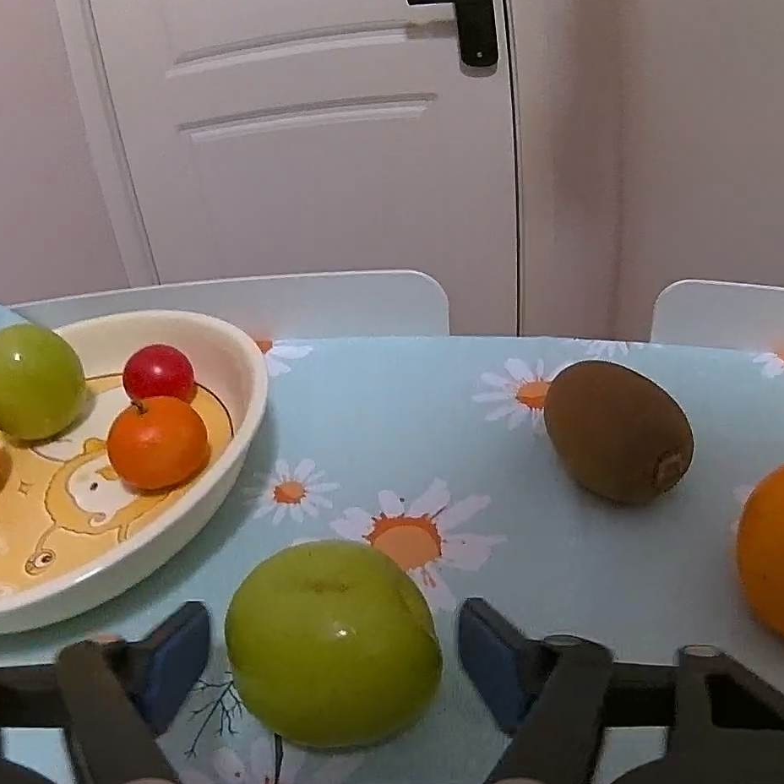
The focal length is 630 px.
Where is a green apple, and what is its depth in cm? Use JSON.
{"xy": [332, 643], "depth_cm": 12.4}
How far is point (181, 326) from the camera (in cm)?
29.2
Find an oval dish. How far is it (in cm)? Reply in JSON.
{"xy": [206, 512], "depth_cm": 20.0}
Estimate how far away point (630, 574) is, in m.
0.184
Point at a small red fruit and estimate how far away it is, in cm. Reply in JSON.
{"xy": [158, 372], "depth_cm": 26.9}
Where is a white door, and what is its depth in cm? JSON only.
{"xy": [307, 73], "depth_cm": 95.6}
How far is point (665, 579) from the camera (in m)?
0.180
